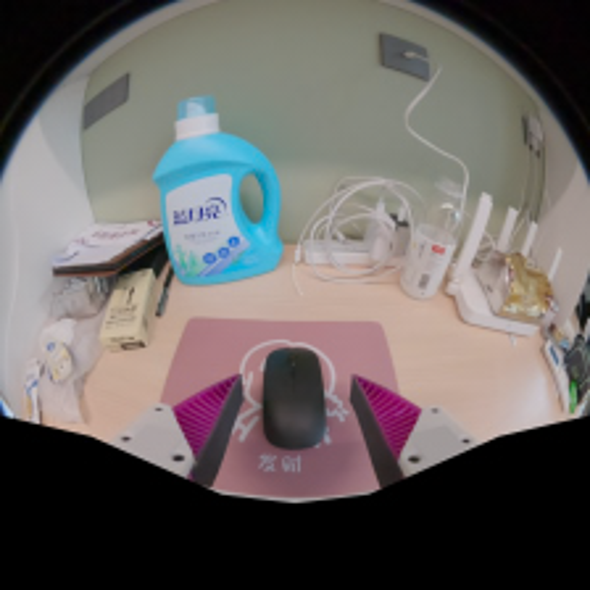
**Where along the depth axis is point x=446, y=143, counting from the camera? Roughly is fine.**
About 266mm

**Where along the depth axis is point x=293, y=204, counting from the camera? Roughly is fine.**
About 385mm

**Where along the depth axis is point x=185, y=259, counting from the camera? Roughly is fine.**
About 306mm

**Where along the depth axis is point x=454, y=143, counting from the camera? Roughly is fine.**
About 261mm

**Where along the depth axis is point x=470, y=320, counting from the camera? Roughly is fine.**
About 276mm

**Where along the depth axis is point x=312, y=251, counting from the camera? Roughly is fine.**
About 374mm

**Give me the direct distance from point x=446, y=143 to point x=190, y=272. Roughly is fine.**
About 485mm

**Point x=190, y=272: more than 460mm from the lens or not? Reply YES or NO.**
NO

